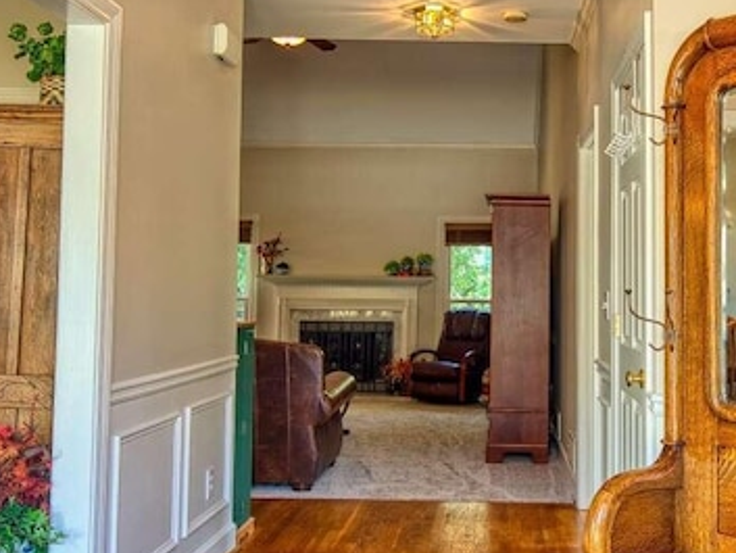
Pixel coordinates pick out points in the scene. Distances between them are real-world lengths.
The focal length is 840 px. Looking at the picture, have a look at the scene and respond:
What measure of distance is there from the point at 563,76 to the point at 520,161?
10.8 ft

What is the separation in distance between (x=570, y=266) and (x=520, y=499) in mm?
1640

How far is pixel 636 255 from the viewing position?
9.05 feet

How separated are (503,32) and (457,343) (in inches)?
190

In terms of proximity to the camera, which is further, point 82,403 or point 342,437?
point 342,437

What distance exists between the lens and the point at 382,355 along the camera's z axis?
10.1 meters

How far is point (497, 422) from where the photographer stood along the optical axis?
600 cm

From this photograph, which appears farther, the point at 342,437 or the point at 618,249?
the point at 342,437

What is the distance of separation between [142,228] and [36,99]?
155cm

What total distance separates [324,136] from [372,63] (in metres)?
1.15

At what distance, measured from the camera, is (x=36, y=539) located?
2.64 metres

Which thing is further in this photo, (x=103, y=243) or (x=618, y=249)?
(x=618, y=249)

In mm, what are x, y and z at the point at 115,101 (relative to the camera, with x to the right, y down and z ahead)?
(-803, -568, 2798)

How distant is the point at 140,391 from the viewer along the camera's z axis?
307 centimetres

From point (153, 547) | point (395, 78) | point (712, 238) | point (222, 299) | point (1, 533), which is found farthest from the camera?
point (395, 78)

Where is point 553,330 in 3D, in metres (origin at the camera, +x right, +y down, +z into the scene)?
(1.61, 0.47, 7.20)

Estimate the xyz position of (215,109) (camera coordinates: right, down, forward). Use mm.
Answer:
(-669, -746, 3814)

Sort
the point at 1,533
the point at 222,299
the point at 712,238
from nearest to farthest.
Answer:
the point at 712,238
the point at 1,533
the point at 222,299

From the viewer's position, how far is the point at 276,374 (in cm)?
530

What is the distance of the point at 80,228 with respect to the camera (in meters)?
2.74

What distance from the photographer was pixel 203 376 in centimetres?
370

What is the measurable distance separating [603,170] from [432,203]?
20.1ft

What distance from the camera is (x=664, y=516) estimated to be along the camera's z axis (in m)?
1.77
